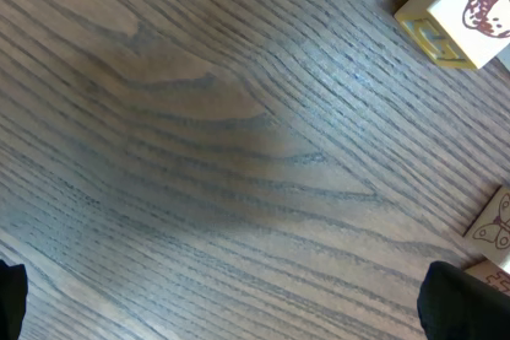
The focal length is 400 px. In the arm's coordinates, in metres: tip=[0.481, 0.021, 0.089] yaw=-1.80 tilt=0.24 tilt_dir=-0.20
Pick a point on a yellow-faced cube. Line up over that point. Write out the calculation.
Yellow-faced cube: at (479, 3)
Spot straight below the gripper: (206, 172)
Error right in the picture ≈ 0.096 m
Error up in the picture ≈ 0.073 m
Picture right, in the arm's axes = (cos(yaw), sin(yaw)) = (cos(-1.80), sin(-1.80)) = (-0.227, -0.974)
Picture up, in the arm's axes = (-sin(yaw), cos(yaw)) = (0.974, -0.227)
Move = error right × picture right + error up × picture up = 0.096 × (-0.227, -0.974) + 0.073 × (0.974, -0.227) = (0.049, -0.110) m
Goal = tip + move = (0.481, 0.021) + (0.049, -0.110) = (0.530, -0.089) m
Length of the move = √(0.049² + (-0.110)²) = 0.120 m
Lined up already (within 0.02 m)? 0.120 ≥ 0.02, so no
